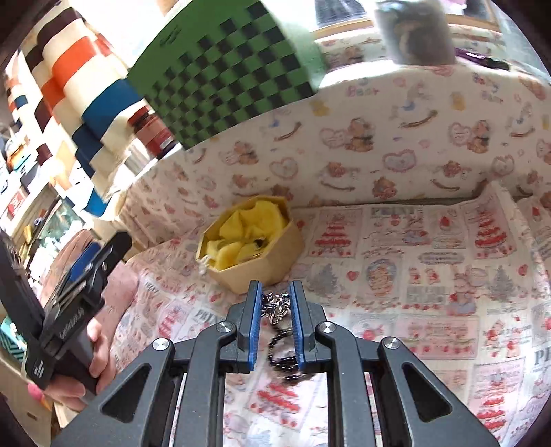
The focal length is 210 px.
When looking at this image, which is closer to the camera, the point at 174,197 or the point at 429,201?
the point at 429,201

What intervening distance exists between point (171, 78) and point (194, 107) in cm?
4.2

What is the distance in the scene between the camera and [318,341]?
7.8cm

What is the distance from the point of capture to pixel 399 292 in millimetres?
149

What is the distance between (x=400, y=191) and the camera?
0.683 feet

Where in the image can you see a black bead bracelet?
[282, 347]

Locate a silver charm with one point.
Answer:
(275, 304)

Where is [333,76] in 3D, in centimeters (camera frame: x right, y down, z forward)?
(5.7, -15.4, 16.2)

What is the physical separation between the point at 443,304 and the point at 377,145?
156mm

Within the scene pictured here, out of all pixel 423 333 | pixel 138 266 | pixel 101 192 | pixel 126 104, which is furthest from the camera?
pixel 138 266

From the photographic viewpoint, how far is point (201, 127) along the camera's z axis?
19.6cm

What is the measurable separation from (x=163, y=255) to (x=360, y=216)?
0.40 m

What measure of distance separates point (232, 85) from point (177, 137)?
104 mm

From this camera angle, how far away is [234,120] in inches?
7.16

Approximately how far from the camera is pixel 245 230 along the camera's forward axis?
0.28 meters

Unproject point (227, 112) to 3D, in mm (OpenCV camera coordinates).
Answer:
(-46, -115, 175)

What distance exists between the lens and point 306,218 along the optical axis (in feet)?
0.88

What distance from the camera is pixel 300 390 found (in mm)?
132

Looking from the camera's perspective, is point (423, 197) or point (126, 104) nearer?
point (423, 197)

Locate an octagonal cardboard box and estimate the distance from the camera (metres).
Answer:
[271, 264], 0.201 metres
